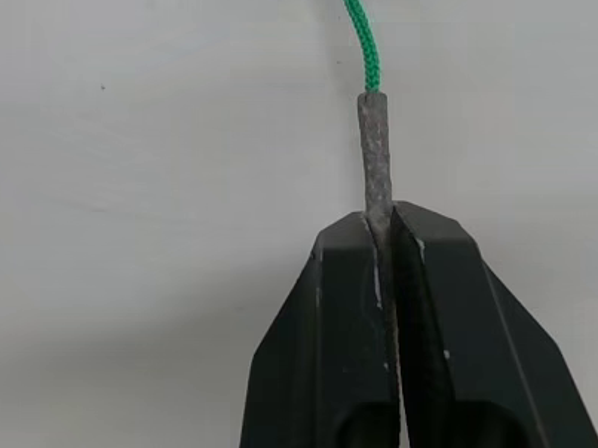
the spot at (245, 141) depth from viewpoint - 0.115 meters
the spot at (270, 333) depth value - 0.071 meters
farther target (the spot at (404, 248), the spot at (297, 31)) - the spot at (297, 31)
the spot at (377, 306) depth - 0.068 meters
less depth (the spot at (282, 364) vs the spot at (146, 203)) - the spot at (282, 364)
Distance (the spot at (146, 203), the spot at (245, 141)) - 0.022 meters
